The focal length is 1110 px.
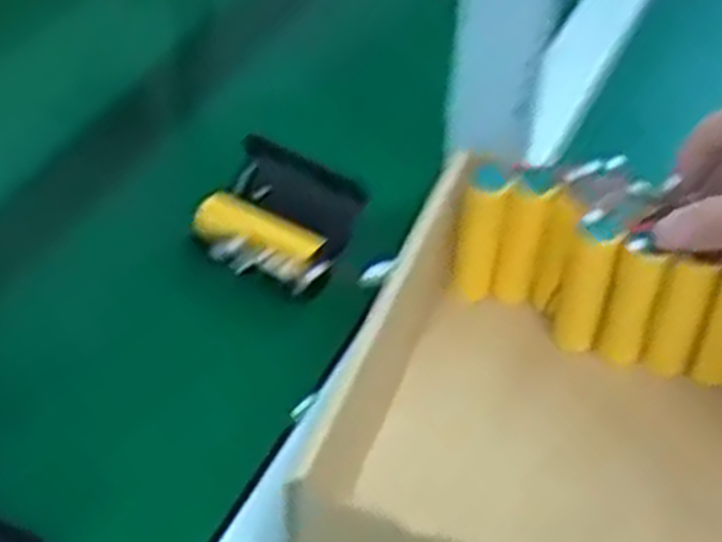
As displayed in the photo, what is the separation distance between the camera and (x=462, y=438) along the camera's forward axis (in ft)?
1.730

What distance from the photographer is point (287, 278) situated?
56.4 centimetres

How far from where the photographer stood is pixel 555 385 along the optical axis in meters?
0.517

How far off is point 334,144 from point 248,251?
447 mm

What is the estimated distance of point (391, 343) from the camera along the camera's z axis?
553 mm

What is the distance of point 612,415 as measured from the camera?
1.669 ft

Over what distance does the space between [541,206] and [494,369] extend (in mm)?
82

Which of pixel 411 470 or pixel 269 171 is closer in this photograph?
pixel 411 470

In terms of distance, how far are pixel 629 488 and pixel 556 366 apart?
6.4cm

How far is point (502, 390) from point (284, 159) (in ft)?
0.573

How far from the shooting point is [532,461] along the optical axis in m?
0.519

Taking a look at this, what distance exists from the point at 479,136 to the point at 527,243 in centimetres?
6.5

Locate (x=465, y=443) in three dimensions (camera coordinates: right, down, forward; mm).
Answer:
(50, 82, 527)

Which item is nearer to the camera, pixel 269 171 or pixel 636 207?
pixel 636 207

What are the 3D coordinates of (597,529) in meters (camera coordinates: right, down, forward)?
(0.108, 0.118, 0.509)

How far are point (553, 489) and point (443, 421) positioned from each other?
5.9 centimetres

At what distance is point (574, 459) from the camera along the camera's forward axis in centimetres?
51.4

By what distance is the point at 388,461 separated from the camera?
53.2 cm

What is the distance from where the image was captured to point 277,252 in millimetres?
565

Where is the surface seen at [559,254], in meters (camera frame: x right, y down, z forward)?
(0.100, -0.008, 0.564)

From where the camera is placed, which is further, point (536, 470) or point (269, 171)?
point (269, 171)
